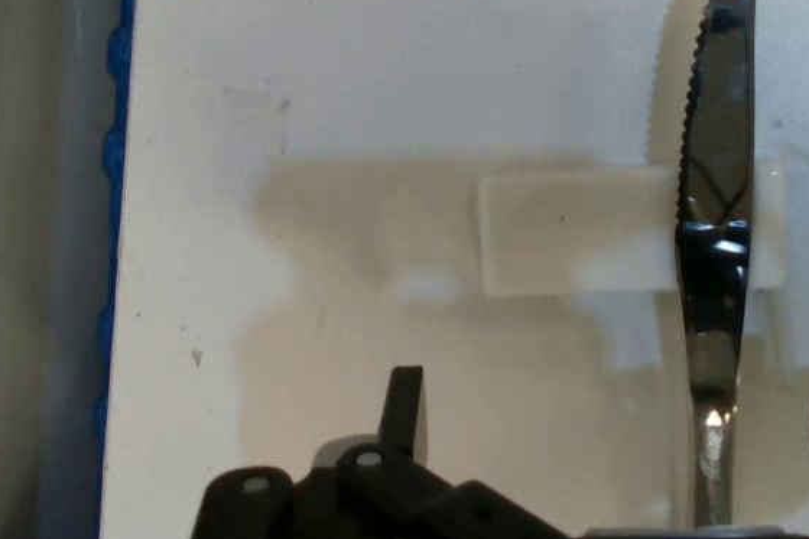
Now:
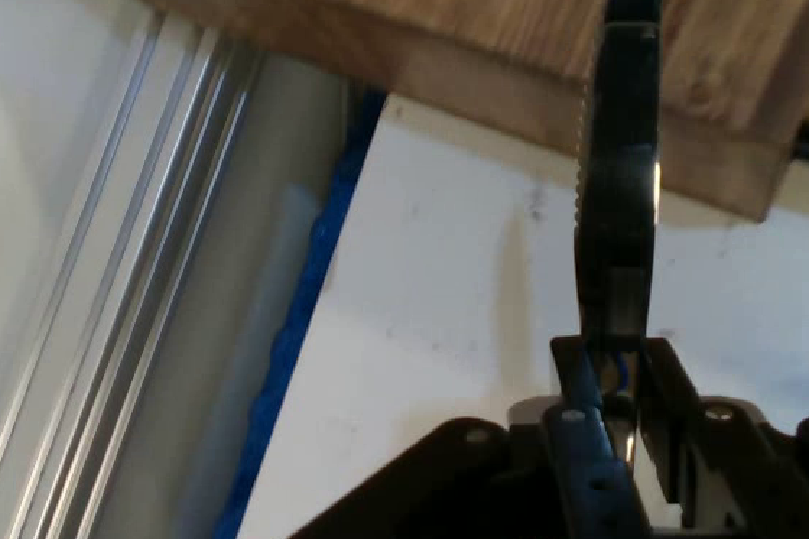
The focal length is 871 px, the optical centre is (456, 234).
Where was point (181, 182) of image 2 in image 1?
out of view
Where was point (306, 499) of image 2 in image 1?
[219, 248]
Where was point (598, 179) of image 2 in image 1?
moved
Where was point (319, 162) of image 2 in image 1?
out of view
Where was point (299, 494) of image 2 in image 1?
[204, 244]
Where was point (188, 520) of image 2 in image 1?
[62, 329]
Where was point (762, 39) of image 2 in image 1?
out of view
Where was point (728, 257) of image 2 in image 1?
out of view
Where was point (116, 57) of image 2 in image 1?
out of view
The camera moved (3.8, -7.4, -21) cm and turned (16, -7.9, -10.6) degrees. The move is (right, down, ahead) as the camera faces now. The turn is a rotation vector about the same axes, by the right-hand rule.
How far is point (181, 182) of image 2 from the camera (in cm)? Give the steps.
In image 1: out of view, so can't triangulate
Depth by eye ≈ 53.6 cm
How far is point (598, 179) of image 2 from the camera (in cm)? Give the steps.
In image 1: it moved, so can't triangulate
Depth by eye ≈ 15.9 cm
